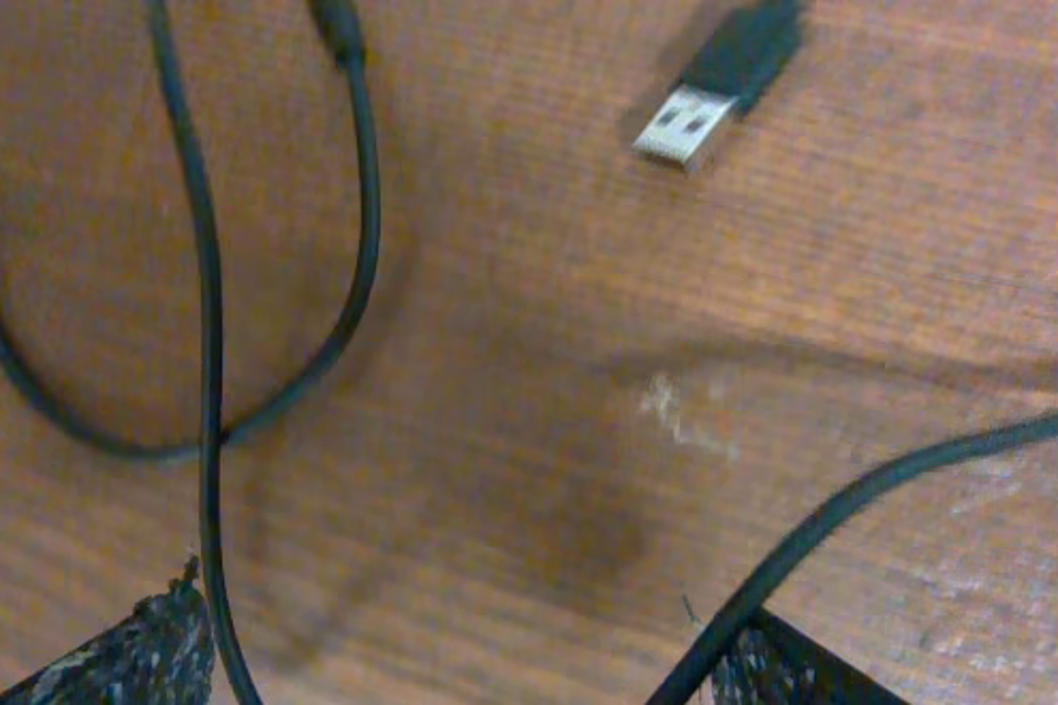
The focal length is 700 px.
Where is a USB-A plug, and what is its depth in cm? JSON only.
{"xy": [742, 56], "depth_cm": 12.1}
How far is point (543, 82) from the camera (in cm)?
13.1
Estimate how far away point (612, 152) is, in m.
0.127
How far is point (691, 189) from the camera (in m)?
0.124
